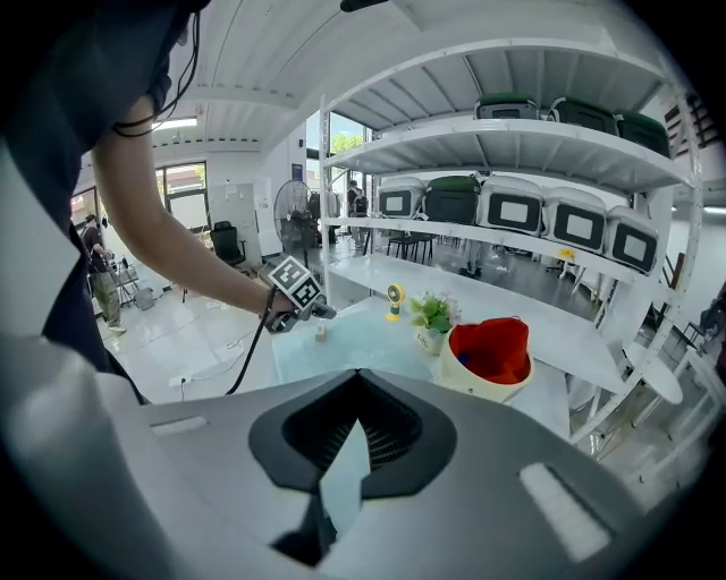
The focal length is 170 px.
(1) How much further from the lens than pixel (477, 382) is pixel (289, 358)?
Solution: 10.4 inches.
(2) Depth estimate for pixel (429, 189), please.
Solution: 31.8 inches.
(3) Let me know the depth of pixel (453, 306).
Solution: 17.9 inches.
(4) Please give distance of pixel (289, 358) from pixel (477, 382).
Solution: 19.2 inches.
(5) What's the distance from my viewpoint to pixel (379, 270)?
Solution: 50.8 inches.
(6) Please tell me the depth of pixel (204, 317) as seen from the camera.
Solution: 68.8 inches.
